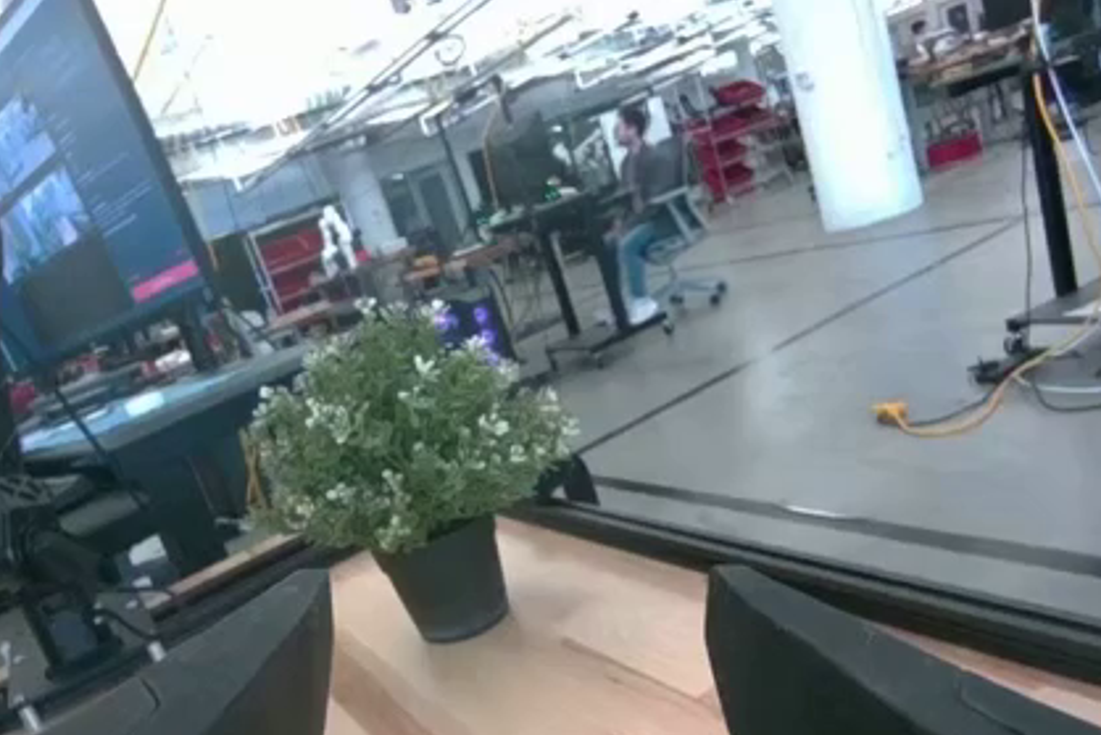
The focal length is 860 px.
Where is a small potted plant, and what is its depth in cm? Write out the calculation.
Location: (409, 443)
Edge pixels: (355, 545), (492, 355)
Size in pixels = sqrt((492 - 355)^2 + (545 - 355)^2) = 234 px
True size ≈ 14.3 cm
Depth = focal length * true size / size in pixels = 860 * 14.3 / 234 = 52.6 cm
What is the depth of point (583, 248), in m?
5.097
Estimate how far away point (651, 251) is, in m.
5.283
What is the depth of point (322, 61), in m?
4.824
